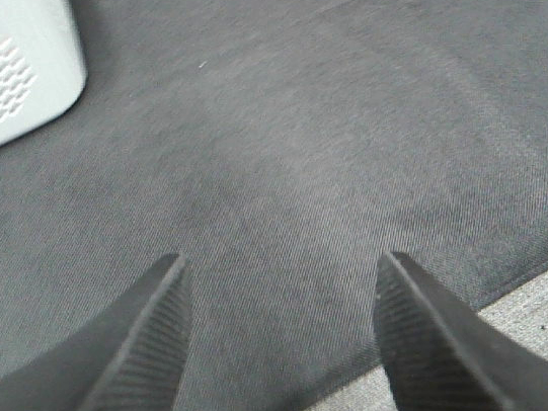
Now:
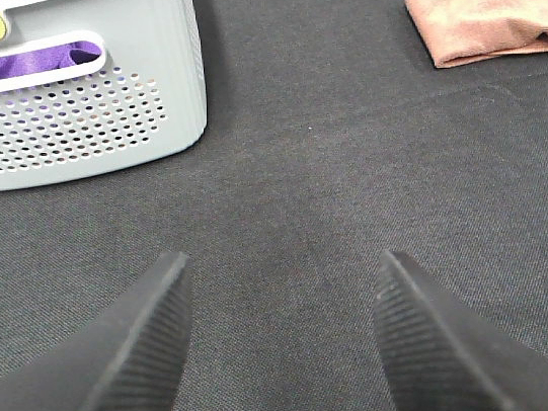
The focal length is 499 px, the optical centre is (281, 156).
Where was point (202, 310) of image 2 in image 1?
[118, 281]
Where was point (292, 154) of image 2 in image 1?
[186, 97]
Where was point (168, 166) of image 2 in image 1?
[50, 134]
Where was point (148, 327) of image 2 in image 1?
on the gripper
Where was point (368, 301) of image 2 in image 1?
[287, 234]
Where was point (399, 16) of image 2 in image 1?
out of view
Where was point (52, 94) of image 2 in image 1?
out of view
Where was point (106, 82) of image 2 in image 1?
out of view
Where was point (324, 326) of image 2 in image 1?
[249, 269]
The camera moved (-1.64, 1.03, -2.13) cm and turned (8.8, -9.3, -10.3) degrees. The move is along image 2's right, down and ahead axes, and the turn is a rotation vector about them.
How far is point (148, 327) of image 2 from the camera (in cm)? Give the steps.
In image 1: it moves with the camera, so can't triangulate
Depth by eye ≈ 8.7 cm
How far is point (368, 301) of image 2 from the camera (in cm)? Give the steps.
In image 1: (287, 234)
Lens distortion: small
With the camera's turn undone = (287, 234) rotated by (-8.8, 9.3, 10.3) degrees = (348, 324)
Shift in y = 324 - 301 = 23 px
Pixels from centre = 324 - 156 = 168 px
Depth = (focal length * move down - pixels from centre * move ahead) / shift = (499 * 1.03 - 168 * (-2.13)) / 23 = (513.97 - (-357.84)) / 23 = 871.81 / 23 = 37.9 cm
